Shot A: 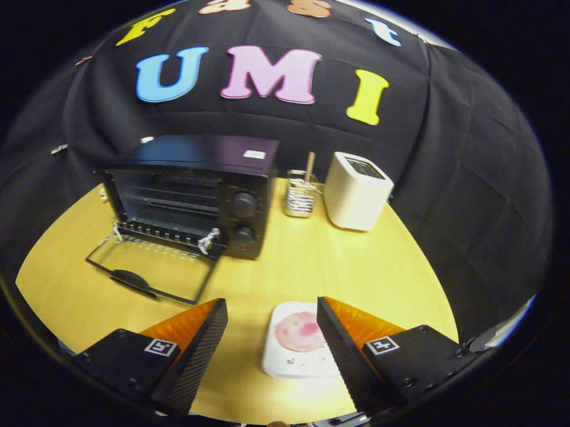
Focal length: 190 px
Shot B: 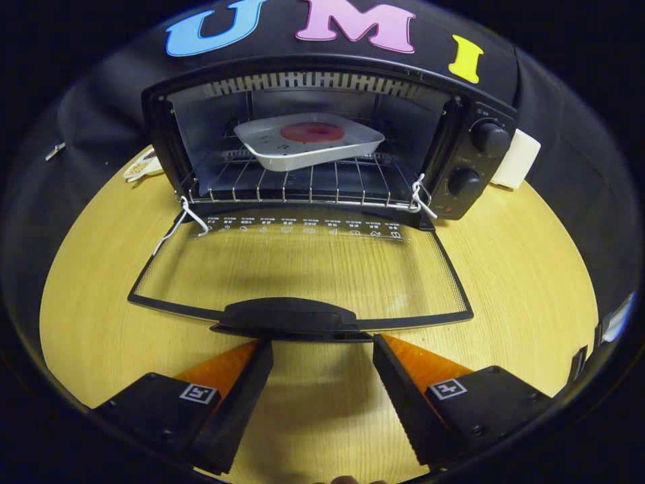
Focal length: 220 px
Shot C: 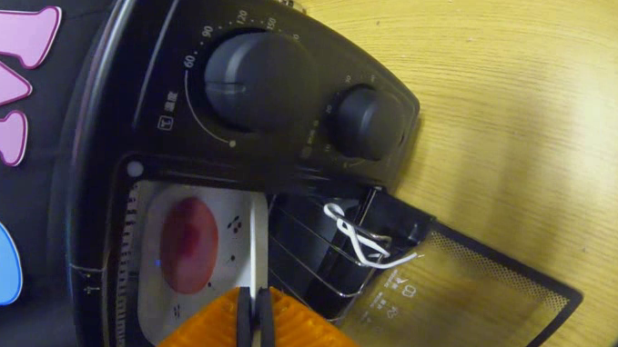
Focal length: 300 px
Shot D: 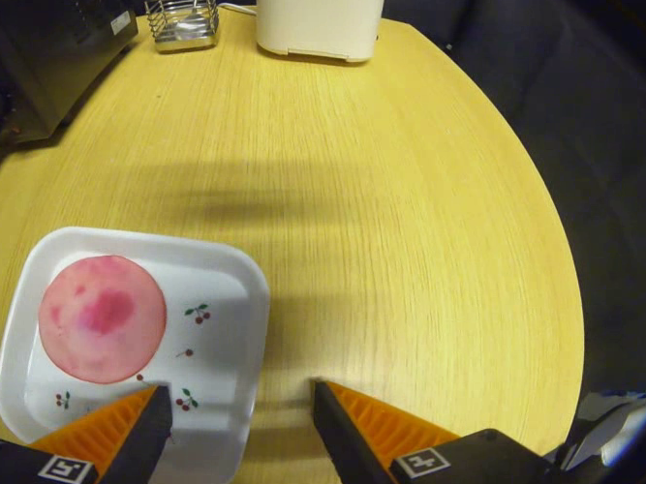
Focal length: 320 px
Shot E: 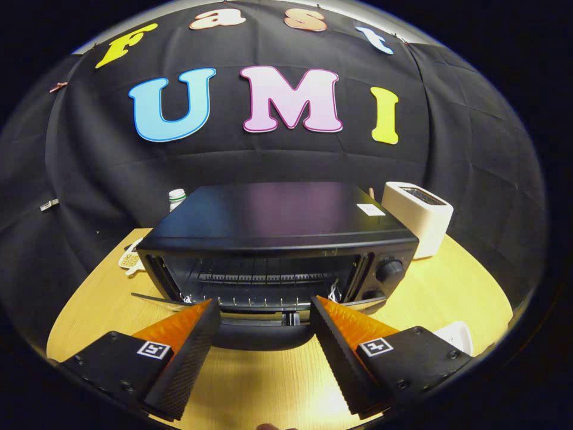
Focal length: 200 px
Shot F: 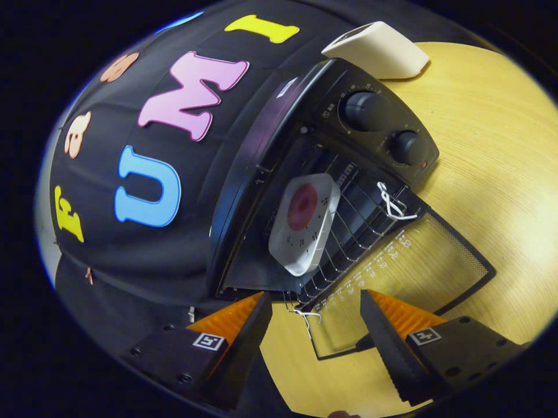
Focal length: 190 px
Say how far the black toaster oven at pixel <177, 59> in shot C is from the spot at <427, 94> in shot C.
About 0.181 m, straight-line.
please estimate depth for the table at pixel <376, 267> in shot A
That's 0.384 m.
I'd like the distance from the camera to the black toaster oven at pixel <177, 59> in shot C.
The depth is 0.075 m.
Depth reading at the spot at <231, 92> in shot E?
Roughly 0.515 m from the viewpoint.
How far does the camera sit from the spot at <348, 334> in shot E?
Approximately 0.085 m.
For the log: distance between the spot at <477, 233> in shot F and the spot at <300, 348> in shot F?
approx 0.401 m
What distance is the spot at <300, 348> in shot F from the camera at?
0.298 m.
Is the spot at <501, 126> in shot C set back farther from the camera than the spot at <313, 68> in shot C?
yep
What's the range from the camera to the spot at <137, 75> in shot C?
It's 0.069 m away.
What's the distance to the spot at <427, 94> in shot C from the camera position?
Around 0.202 m.
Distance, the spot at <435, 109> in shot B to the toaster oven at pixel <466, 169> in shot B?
Best guess: 0.072 m.
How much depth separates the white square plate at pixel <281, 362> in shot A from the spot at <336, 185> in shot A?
Close to 0.305 m.
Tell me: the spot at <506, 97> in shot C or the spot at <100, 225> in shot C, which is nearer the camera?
the spot at <100, 225> in shot C
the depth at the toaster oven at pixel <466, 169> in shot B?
That's 0.167 m.
